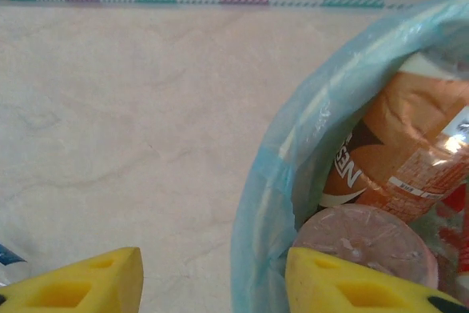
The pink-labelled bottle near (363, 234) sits 9 cm from the gripper's fingertips.
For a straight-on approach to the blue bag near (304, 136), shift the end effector 4 cm right and 2 cm up.
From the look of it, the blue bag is 14 cm from the camera.
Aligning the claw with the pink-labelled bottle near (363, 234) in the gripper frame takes 7 cm right and 3 cm down.
